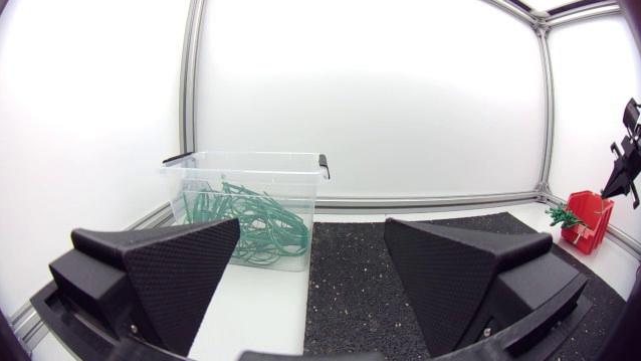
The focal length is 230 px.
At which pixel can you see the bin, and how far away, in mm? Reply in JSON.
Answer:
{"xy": [245, 156], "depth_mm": 465}

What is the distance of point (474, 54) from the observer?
0.535m

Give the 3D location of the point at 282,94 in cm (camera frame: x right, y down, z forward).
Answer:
(-10.1, -23.4, 58.0)

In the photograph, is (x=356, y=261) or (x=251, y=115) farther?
(x=251, y=115)

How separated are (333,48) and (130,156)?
57.3cm

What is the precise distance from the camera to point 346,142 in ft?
2.020

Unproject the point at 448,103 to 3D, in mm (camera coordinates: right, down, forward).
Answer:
(391, -225, 583)

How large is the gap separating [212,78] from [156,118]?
0.212 meters

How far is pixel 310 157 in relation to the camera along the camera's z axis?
0.467 m

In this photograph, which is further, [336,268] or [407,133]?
[407,133]

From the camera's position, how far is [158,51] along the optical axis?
0.389 meters

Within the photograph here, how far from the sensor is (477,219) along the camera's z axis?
20.23 inches

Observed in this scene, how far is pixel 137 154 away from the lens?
0.382 metres

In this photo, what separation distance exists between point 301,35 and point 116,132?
1.720ft

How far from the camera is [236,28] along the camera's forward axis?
0.524 m

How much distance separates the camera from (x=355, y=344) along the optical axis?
20.8 centimetres

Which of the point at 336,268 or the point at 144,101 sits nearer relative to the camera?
the point at 336,268

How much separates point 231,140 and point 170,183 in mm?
324
